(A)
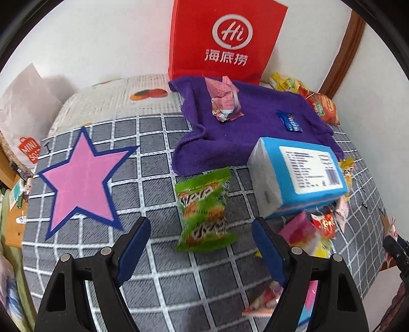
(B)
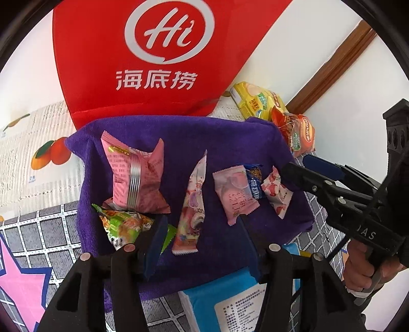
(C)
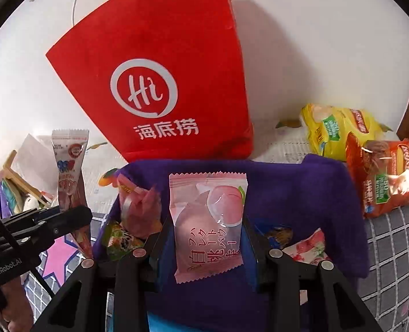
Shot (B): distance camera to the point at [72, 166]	0.16 m.
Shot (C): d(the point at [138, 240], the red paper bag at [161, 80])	0.20 m.
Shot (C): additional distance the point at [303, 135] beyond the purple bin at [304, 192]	0.08 m.
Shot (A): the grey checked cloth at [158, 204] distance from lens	0.18 m.
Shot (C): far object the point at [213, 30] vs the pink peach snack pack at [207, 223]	The point at [213, 30].
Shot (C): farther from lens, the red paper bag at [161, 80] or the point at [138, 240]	The point at [138, 240].
